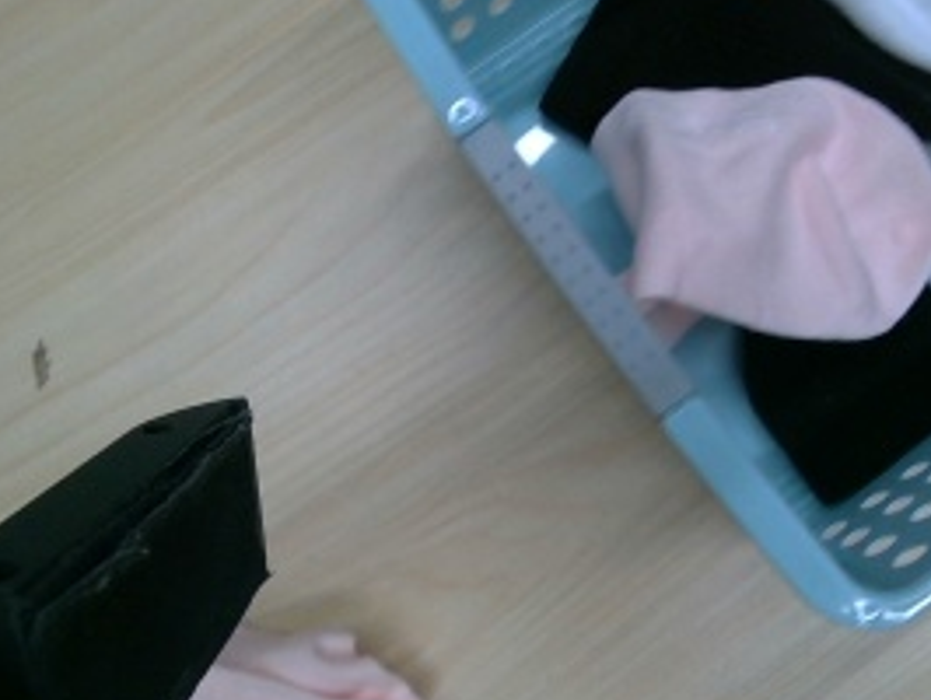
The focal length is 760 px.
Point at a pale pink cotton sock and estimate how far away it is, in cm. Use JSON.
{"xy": [775, 180], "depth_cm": 20.8}
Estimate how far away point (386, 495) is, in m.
0.249
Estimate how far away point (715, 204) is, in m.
0.197
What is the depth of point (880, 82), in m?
0.229
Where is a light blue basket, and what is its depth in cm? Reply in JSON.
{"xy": [876, 551], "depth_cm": 18.8}
